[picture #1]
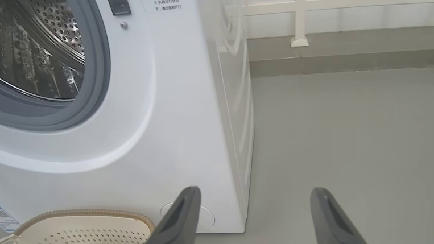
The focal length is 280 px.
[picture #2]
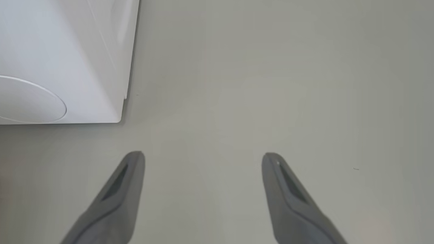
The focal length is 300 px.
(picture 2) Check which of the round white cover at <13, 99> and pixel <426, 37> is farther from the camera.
pixel <426, 37>
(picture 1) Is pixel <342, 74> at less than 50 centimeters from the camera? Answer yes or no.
no
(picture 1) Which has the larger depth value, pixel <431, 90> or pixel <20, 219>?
pixel <431, 90>
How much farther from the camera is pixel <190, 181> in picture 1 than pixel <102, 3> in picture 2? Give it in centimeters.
14.7 centimeters
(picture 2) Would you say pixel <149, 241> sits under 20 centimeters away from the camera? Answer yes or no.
no
